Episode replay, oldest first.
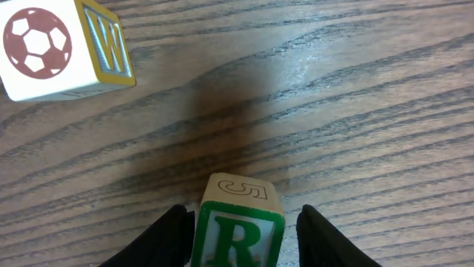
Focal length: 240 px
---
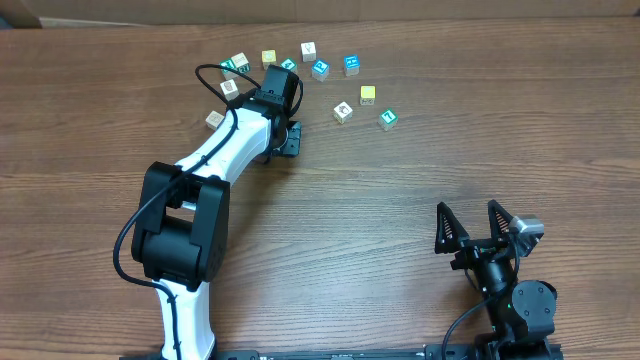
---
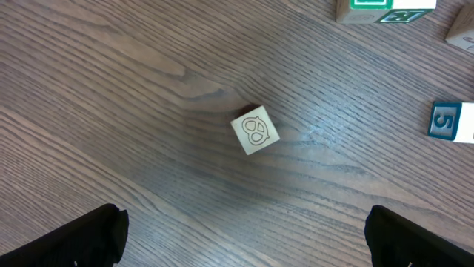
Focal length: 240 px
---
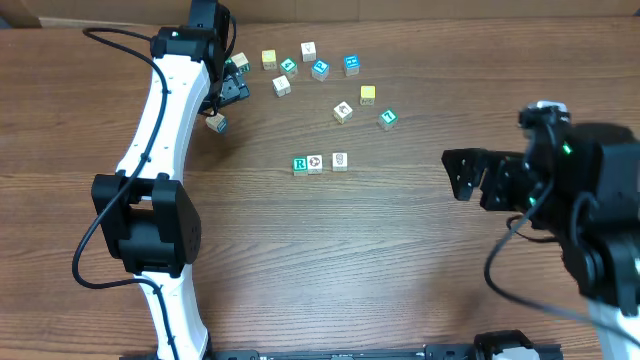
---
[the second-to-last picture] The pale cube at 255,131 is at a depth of 0.189 m.
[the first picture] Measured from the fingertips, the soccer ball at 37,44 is 0.090 m away.
